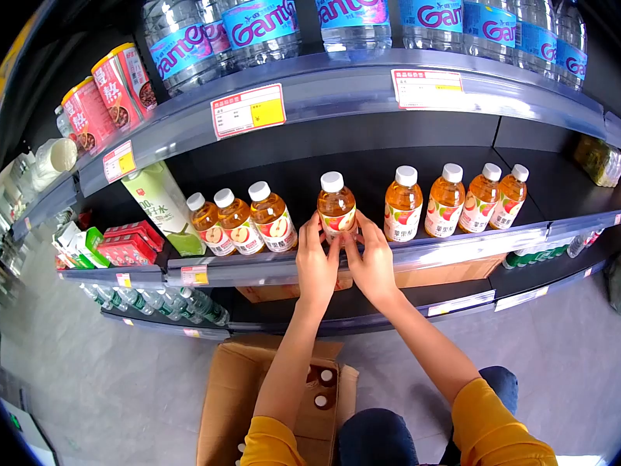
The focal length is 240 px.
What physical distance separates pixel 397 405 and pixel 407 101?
81.3 centimetres

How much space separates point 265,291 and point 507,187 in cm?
66.5

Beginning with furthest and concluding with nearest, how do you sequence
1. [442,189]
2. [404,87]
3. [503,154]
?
[503,154]
[442,189]
[404,87]

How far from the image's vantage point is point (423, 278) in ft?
2.10

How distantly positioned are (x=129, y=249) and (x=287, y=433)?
0.49 meters

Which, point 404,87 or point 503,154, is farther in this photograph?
point 503,154

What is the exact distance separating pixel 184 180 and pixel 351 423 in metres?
0.78

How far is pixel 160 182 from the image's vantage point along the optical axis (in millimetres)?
345

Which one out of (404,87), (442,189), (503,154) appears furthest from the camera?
(503,154)

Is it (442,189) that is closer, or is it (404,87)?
(404,87)

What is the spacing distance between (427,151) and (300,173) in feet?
1.15

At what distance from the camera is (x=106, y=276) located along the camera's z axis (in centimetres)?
69.9

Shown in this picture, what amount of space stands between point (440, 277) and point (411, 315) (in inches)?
16.44

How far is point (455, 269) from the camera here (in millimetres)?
593

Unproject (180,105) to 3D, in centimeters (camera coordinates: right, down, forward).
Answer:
(-15.1, -14.4, 21.7)

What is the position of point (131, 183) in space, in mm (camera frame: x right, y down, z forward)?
(-306, -84, 318)

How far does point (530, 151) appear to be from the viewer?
1.382 ft

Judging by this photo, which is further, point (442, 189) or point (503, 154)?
point (503, 154)

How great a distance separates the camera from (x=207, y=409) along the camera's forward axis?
0.42 m

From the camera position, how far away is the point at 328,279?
0.34 metres

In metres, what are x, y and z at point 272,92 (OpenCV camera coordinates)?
(-0.036, -0.128, 0.190)

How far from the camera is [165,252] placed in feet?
1.63

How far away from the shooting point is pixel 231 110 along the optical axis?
19.9 centimetres
